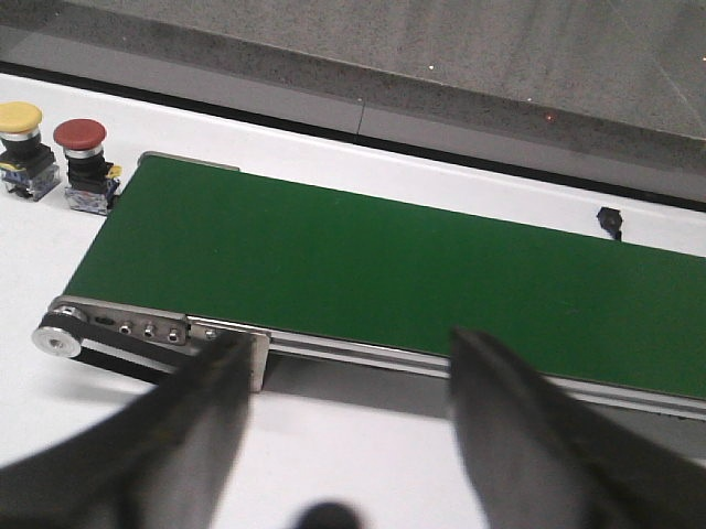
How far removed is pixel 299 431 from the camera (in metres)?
0.369

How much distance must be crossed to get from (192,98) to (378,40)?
8.75 inches

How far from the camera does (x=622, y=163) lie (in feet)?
2.044

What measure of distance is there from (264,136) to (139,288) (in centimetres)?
30.4

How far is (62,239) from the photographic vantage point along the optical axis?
0.450 m

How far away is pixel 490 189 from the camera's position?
611 mm

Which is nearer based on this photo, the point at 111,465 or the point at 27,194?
the point at 111,465

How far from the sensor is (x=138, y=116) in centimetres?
58.9

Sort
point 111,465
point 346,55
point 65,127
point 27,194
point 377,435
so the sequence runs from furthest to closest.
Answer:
point 346,55, point 27,194, point 65,127, point 377,435, point 111,465

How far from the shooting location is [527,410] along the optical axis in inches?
3.33

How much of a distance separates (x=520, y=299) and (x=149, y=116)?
17.09 inches

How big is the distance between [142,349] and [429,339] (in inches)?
7.03

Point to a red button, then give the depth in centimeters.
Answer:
(83, 136), 43.1 centimeters

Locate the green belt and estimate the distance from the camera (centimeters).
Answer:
(364, 265), 39.4 centimeters

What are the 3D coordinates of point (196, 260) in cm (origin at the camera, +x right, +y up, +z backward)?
(-10.7, -1.4, -36.9)

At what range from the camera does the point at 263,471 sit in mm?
346

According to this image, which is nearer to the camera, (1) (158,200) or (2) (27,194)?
(1) (158,200)

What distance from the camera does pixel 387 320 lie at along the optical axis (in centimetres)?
36.1

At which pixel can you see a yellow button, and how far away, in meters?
(23, 120), 0.432 meters

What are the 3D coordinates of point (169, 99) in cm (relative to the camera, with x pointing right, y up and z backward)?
(-21.0, 16.0, -61.9)
